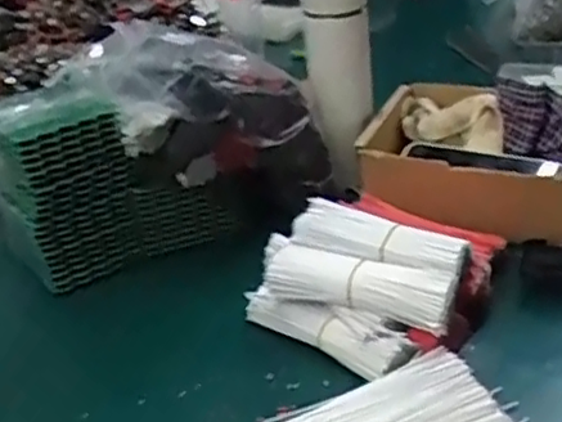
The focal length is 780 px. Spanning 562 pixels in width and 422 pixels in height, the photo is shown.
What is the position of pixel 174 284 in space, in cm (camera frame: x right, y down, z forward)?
(-9.8, 6.8, 73.0)

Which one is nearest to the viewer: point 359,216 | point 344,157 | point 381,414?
point 381,414

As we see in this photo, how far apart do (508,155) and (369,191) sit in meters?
0.149

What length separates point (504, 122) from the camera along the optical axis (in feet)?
2.614

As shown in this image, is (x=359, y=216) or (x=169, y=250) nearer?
(x=359, y=216)

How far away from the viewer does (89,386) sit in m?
0.629

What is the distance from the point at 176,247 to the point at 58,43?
27.3 centimetres

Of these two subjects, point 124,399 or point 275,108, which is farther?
point 275,108

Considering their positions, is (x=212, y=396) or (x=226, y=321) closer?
(x=212, y=396)

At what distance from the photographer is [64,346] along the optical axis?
0.689m

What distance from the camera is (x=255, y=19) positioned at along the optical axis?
1322 millimetres

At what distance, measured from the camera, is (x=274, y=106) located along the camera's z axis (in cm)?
74.6

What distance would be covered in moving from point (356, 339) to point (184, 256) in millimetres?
234

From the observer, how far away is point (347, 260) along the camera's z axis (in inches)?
24.75

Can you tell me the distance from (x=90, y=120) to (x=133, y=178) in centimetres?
6.6

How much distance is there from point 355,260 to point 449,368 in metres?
0.115

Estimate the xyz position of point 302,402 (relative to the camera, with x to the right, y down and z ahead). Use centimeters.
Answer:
(1.6, 14.0, 57.7)

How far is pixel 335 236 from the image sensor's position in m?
0.659

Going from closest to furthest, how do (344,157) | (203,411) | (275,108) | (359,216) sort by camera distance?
(203,411) < (359,216) < (275,108) < (344,157)

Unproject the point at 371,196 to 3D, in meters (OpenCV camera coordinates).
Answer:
(0.089, -0.015, 0.771)

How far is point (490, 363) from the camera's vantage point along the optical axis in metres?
0.586

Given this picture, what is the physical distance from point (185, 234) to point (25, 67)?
26.3 cm

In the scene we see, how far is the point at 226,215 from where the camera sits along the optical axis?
766mm
